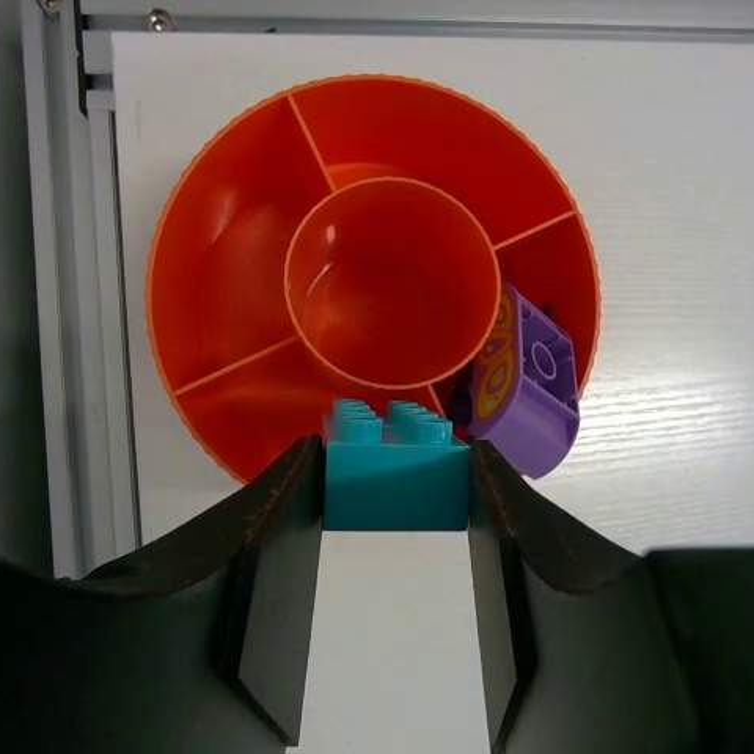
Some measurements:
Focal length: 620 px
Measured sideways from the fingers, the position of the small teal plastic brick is 0.001 m right.
